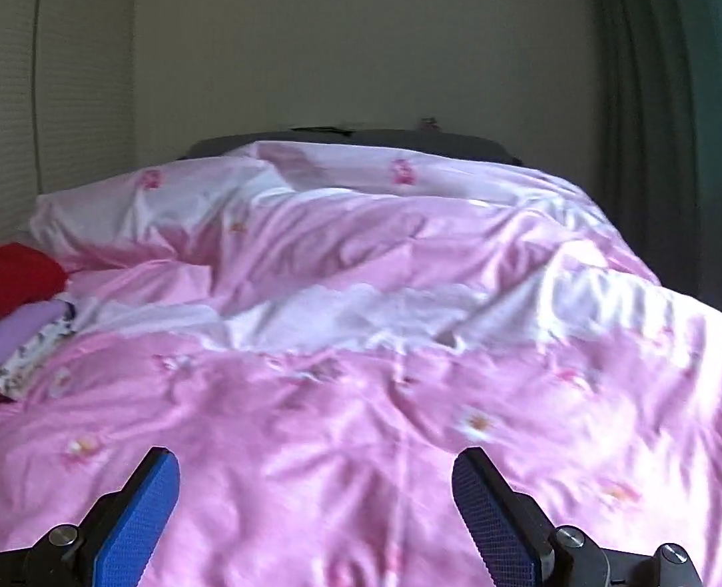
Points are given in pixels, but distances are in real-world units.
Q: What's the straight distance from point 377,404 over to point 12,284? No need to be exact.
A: About 55 cm.
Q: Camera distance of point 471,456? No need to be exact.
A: About 10 cm.
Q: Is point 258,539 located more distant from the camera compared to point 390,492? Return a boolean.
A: False
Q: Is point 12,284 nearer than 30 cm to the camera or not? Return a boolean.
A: False
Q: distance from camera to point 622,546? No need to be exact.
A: About 28 cm.
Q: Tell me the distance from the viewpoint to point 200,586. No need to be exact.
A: About 25 cm.
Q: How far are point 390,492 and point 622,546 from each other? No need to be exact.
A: About 25 cm.
